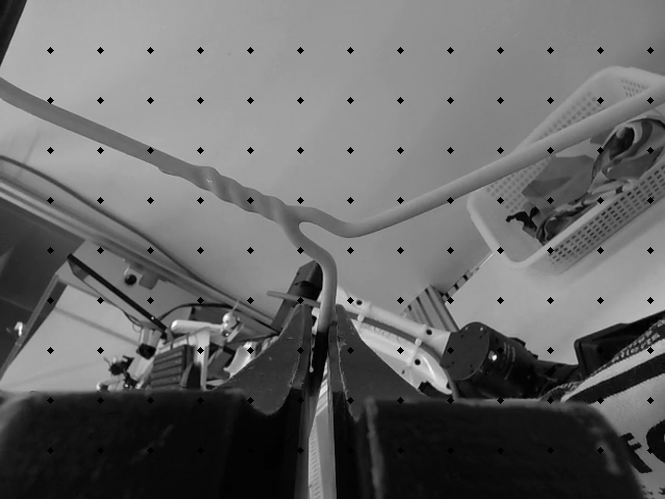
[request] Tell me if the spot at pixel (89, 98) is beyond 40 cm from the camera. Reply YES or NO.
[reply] YES
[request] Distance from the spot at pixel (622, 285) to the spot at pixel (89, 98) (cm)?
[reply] 92.1 cm
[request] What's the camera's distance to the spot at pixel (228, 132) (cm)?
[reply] 75.6 cm
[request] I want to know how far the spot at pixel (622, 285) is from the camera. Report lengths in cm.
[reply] 60.5 cm
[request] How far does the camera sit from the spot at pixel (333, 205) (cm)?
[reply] 85.5 cm
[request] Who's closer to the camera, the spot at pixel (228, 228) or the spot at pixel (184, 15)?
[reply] The spot at pixel (184, 15)
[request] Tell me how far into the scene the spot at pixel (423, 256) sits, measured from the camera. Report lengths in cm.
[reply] 94.5 cm
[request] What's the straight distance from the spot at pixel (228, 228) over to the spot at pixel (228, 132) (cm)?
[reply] 20.0 cm
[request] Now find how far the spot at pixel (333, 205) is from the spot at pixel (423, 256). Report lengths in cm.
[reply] 25.2 cm
